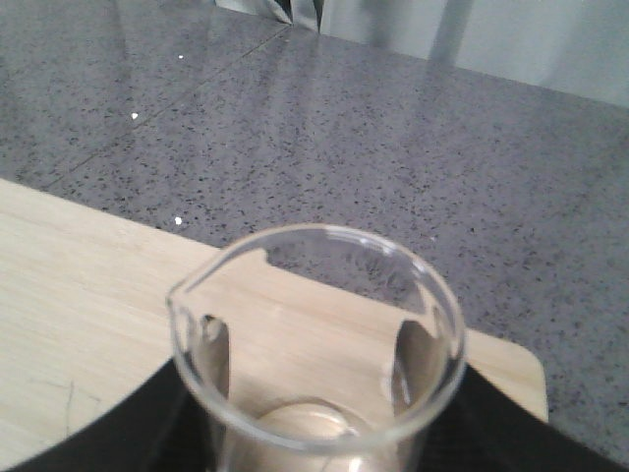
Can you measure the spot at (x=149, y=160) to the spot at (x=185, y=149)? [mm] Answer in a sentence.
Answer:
The spot at (x=185, y=149) lies at a distance from the spot at (x=149, y=160) of about 21 millimeters.
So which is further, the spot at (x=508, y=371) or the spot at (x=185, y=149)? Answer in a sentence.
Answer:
Out of the spot at (x=508, y=371) and the spot at (x=185, y=149), the one further from the camera is the spot at (x=185, y=149).
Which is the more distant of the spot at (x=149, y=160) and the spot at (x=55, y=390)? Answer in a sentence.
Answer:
Between the spot at (x=149, y=160) and the spot at (x=55, y=390), the one lying at greater depth is the spot at (x=149, y=160).
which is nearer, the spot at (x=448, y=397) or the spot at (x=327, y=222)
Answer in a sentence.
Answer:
Between the spot at (x=448, y=397) and the spot at (x=327, y=222), the one closer to the camera is the spot at (x=448, y=397).
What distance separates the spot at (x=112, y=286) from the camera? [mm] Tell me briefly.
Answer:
The spot at (x=112, y=286) is at a depth of 159 millimeters.
